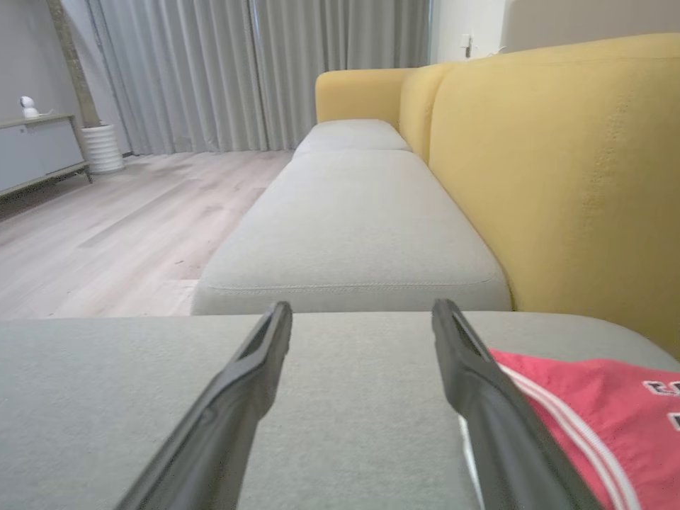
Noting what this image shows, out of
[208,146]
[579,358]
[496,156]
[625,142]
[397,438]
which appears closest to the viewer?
[397,438]

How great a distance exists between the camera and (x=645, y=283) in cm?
46.1

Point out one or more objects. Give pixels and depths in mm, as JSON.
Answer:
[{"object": "yellow backrest", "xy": [610, 176], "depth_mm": 423}]

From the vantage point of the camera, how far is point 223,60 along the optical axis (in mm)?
3332

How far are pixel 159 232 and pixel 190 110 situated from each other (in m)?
2.278

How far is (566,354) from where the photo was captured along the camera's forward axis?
0.348 metres

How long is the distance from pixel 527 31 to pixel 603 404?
1.468 meters

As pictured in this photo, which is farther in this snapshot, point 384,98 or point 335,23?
point 335,23

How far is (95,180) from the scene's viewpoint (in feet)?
9.261

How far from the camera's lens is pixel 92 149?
113.26 inches

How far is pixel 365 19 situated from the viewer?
10.306 ft

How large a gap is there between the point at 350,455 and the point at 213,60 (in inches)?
150.03

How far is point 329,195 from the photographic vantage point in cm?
88.9

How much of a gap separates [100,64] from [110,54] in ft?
0.429

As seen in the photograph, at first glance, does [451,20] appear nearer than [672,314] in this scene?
No

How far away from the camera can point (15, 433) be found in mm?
280

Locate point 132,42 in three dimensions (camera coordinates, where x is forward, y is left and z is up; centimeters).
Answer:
(330.3, 186.9, 191.4)

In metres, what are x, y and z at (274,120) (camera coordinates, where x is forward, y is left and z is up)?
(3.545, 0.635, 1.305)
